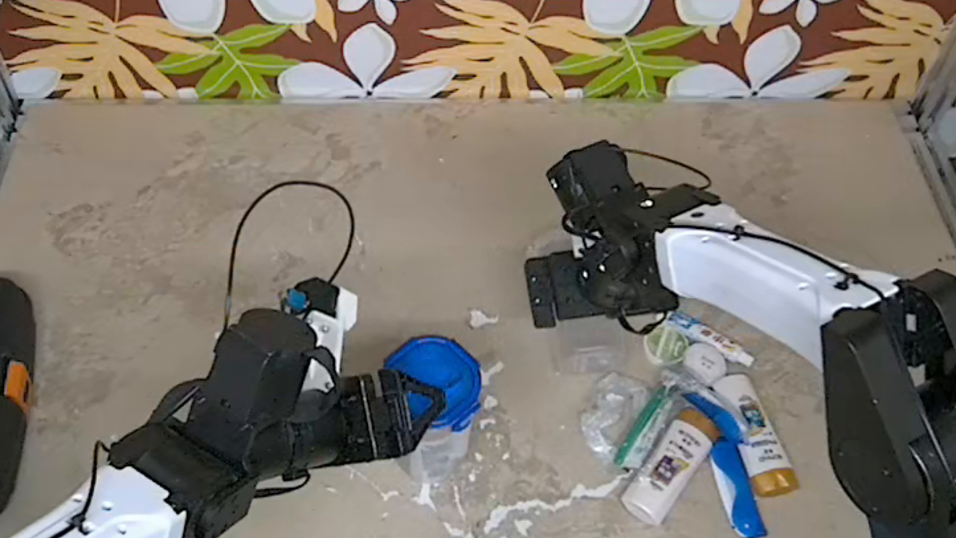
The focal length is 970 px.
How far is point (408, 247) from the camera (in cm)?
109.2
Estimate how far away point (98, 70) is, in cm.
123.8
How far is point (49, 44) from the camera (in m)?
1.20
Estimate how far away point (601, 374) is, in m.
0.98
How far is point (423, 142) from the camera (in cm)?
120.6
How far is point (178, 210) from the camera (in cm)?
113.4
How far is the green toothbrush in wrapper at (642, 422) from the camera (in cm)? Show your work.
Edges: (615, 465), (668, 380)
Actual size ≈ 9.9 cm
Size in pixels = √((668 - 615)² + (465 - 380)²) = 100 px
Distance = focal length × actual size / size in pixels = 970 × 9.9 / 100 = 96.0 cm
